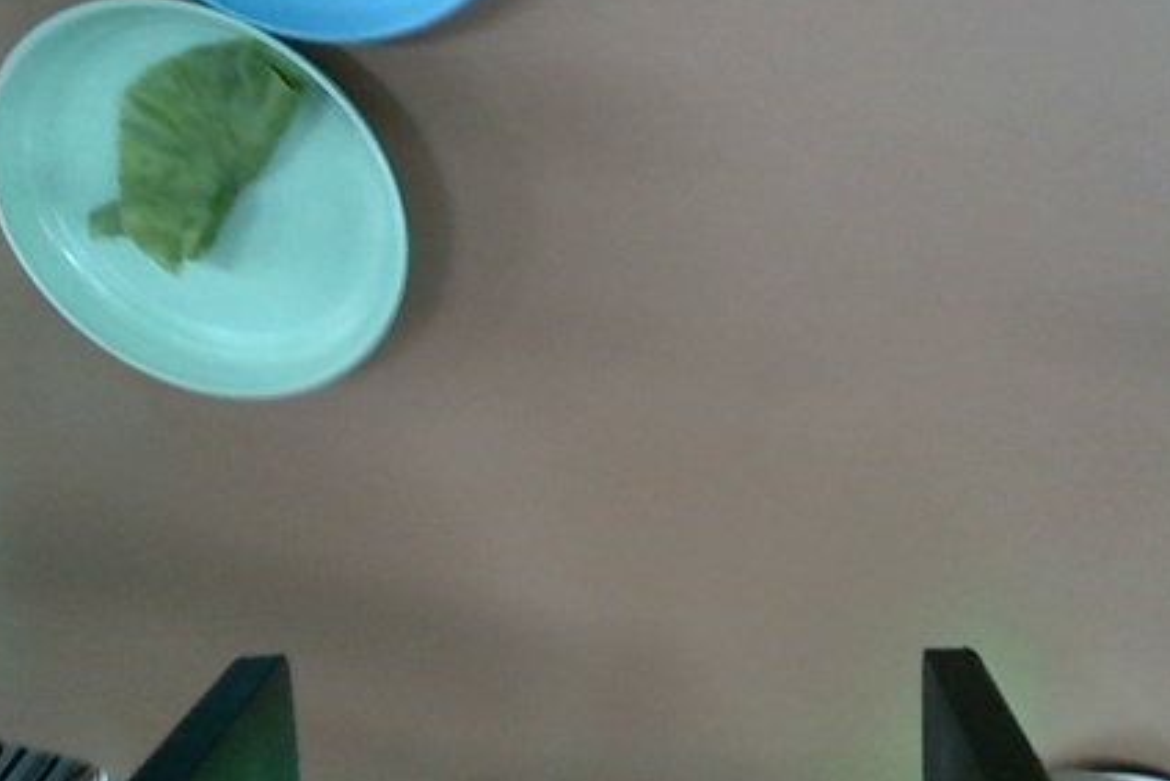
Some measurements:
Input: How much jaw opening does the lettuce at (194,150) require (cm)?
Output: I'd put it at 6.4 cm.
Input: Depth estimate for the mint plate at (332,304), please. (Unit: cm)
Output: Roughly 51.0 cm from the viewpoint.
Input: What is the depth value of the lettuce at (194,150) (cm)?
Output: 46.8 cm from the camera.
